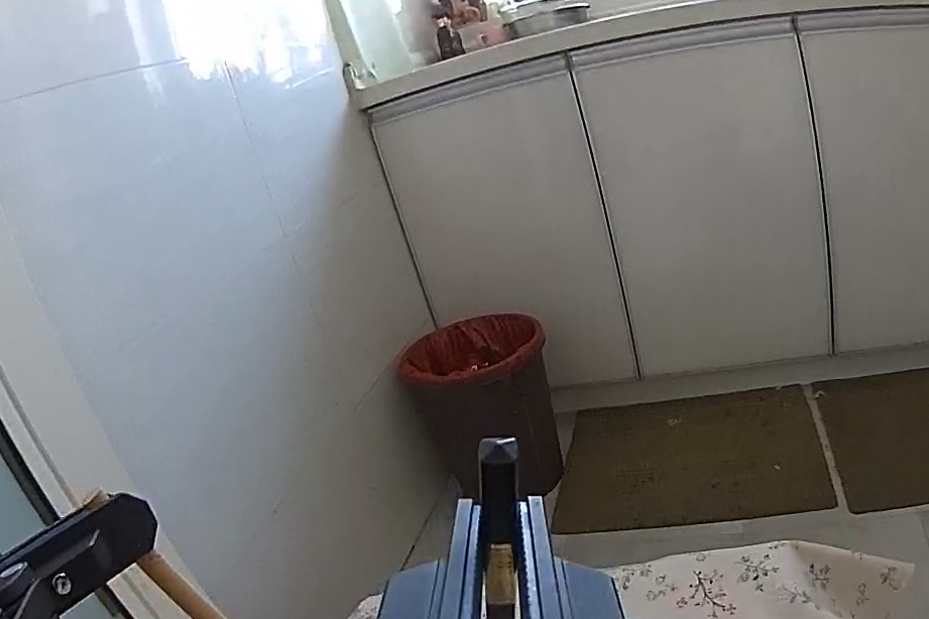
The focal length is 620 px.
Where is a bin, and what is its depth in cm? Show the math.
Position in the image: (474, 377)
Edges: (422, 417), (550, 400)
Span in the image = √((550 − 422)² + (417 − 400)²) = 129 px
Physical span ≈ 22.4 cm
Distance = focal length × physical span ÷ span in the image = 620 × 22.4 ÷ 129 = 107.7 cm
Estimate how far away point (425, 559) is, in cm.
106.9
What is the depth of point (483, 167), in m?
1.096
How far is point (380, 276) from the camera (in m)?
1.104
